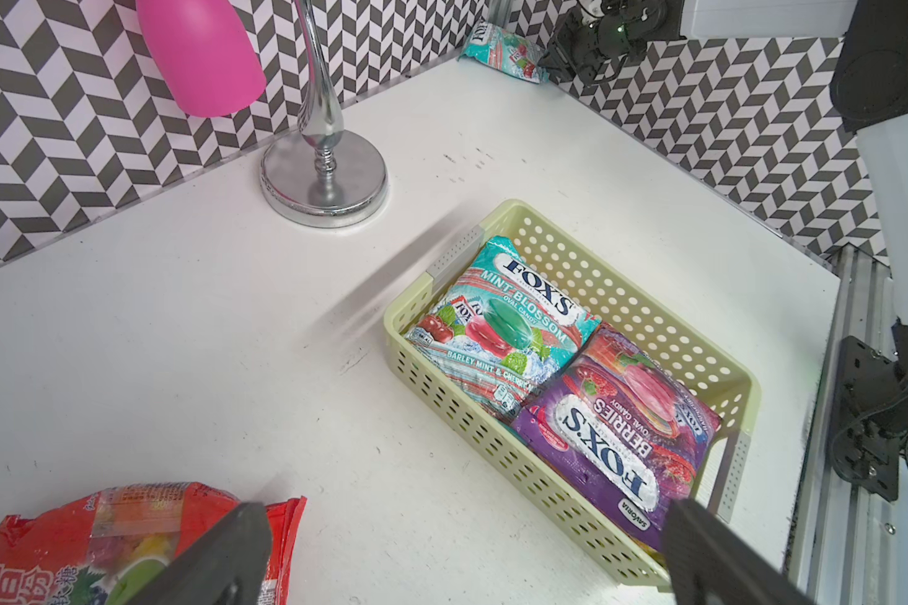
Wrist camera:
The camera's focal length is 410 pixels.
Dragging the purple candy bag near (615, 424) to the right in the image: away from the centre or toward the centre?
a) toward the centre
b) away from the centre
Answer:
b
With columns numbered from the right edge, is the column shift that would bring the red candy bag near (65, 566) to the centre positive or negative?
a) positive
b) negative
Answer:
b
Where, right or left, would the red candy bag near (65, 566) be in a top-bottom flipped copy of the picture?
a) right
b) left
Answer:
b
